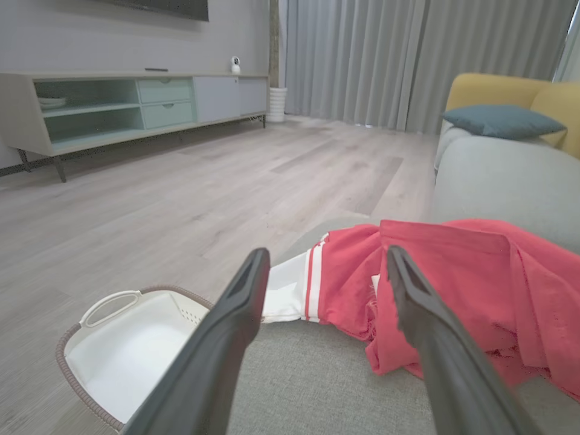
Identify whichever of the TV cabinet at x=120, y=106 and the spot at pixel x=5, y=211 lies farther from the camera.
Answer:
The TV cabinet at x=120, y=106.
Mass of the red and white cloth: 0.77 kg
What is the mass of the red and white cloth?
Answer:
0.77 kg
So how far away from us is the wooden floor at x=120, y=206 in this picture (metres)?
Answer:
1.39 meters.
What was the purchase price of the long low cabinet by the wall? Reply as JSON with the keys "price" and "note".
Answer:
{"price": null, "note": "The photo doesn't show what the cabinet cost, so I can't tell."}
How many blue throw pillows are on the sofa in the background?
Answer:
One
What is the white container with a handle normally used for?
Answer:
Holding or carrying things, such as laundry
Tell me the distance between the TV cabinet at x=120, y=106 and the wooden floor at x=120, y=206. Report lengths in metres.
Answer:
0.75 meters.
